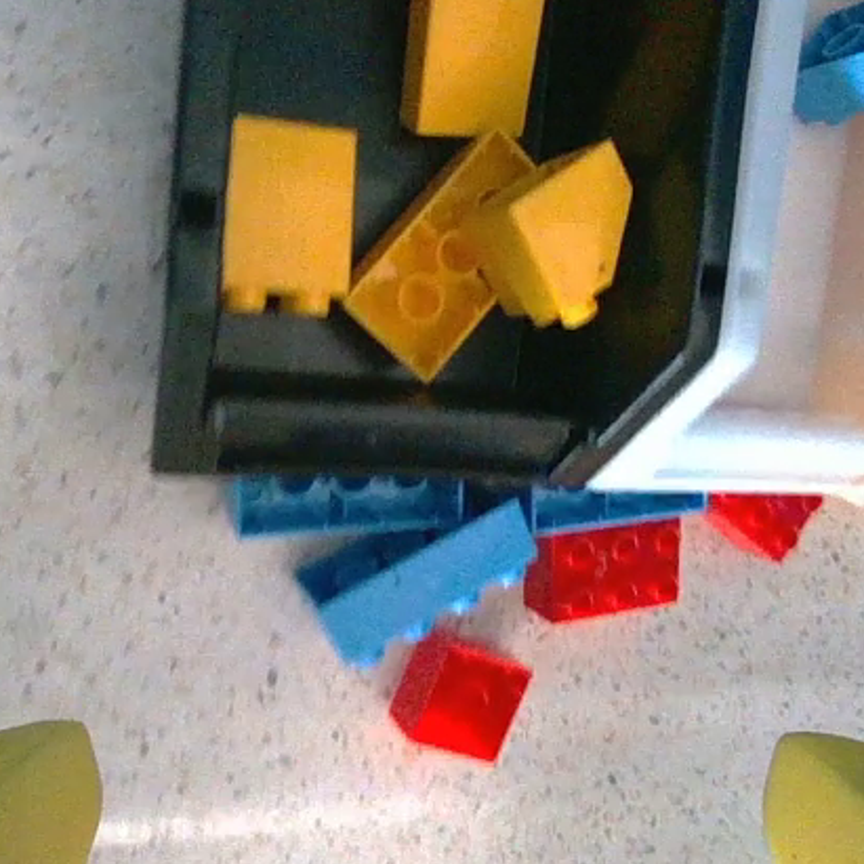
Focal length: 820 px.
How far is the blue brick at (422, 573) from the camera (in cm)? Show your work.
Real span ≈ 6.2 cm
Opposite edges: (323, 623), (524, 523)
Apparent span = √((524 − 323)² + (623 − 523)²) = 225 px
Depth = focal length × real span / apparent span = 820 × 6.2 / 225 = 22.6 cm
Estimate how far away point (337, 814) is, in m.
0.26
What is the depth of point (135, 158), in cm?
20.9
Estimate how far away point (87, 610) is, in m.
0.22
